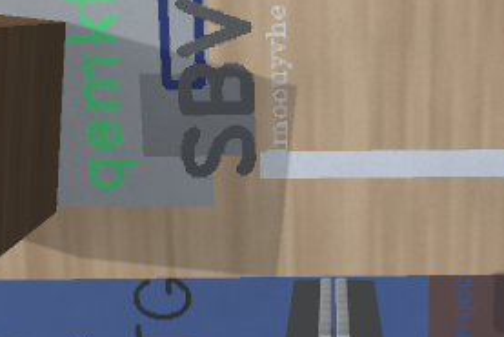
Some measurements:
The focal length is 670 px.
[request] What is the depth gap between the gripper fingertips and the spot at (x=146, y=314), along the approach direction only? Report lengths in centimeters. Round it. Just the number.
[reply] 4
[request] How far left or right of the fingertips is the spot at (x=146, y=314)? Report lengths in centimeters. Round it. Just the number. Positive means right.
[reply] -5
